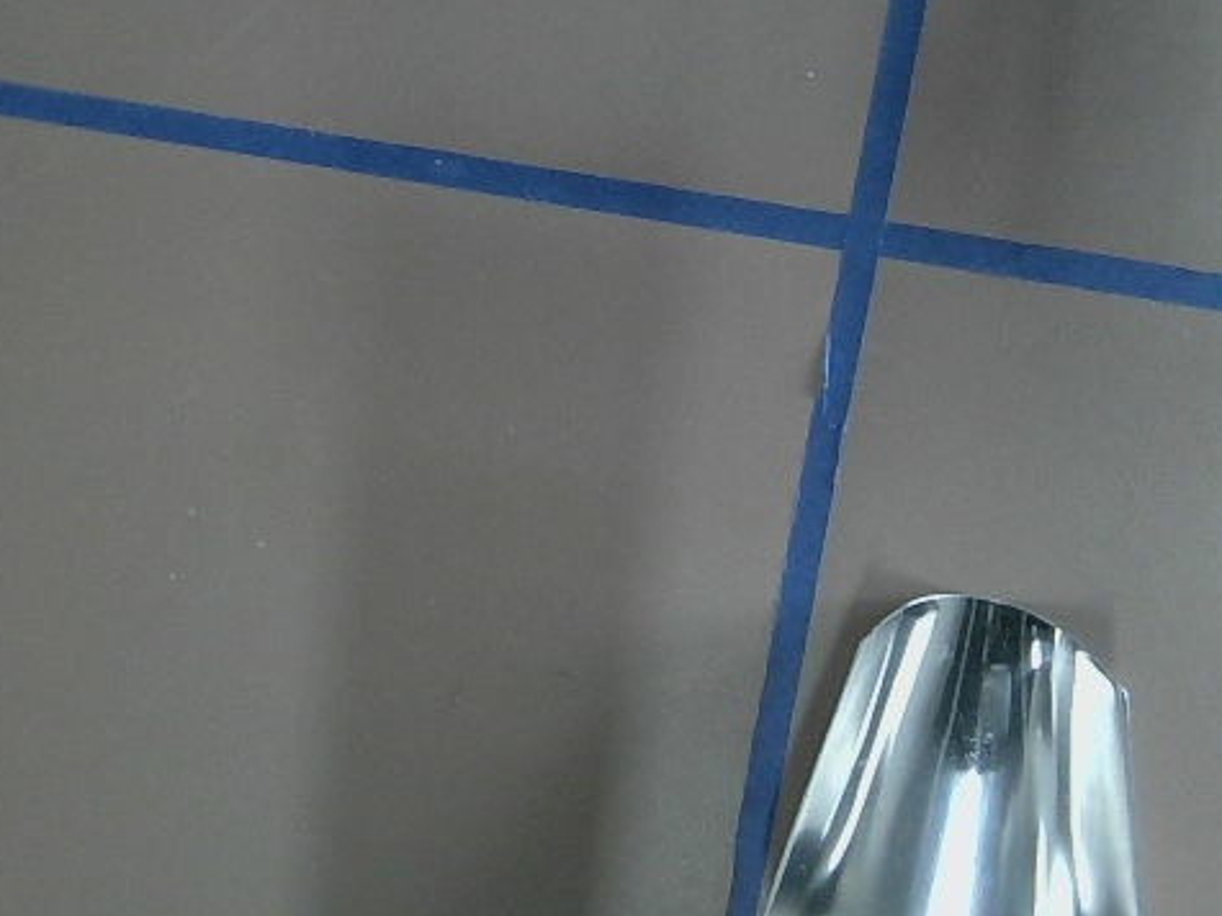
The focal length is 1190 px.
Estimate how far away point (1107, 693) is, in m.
0.323
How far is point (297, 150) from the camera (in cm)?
34.7
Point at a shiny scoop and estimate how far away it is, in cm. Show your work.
Location: (953, 901)
Edge pixels: (798, 819), (1130, 819)
Apparent size = 1130 - 798 = 332 px
Real size: about 9.0 cm
Distance from the camera = focal length * real size / apparent size = 1190 * 9.0 / 332 = 32.3 cm
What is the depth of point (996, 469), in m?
0.332
